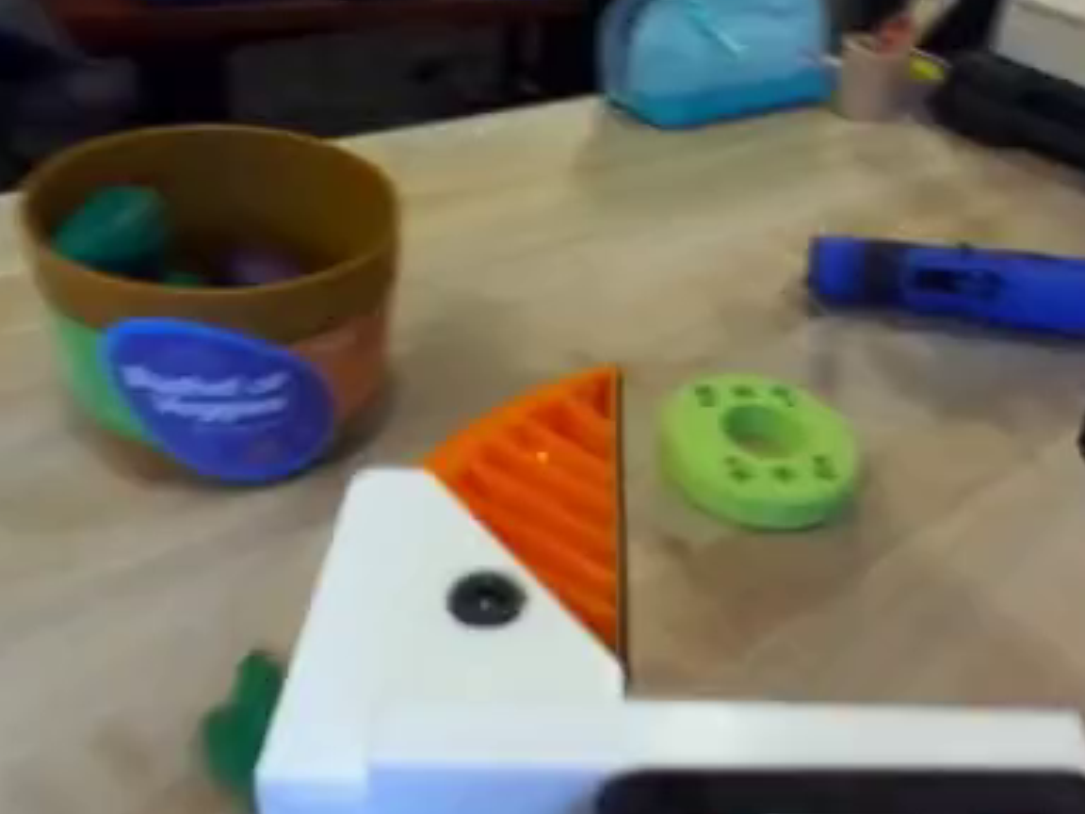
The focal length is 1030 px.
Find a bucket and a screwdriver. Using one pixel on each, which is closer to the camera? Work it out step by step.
Bucket: pixel (227, 374), depth ~ 36.6 cm
Screwdriver: pixel (1075, 298), depth ~ 58.4 cm
Depths: 36.6 < 58.4
Closer: bucket
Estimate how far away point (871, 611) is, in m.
0.404
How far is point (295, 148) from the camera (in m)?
0.450
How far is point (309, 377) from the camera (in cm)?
38.3
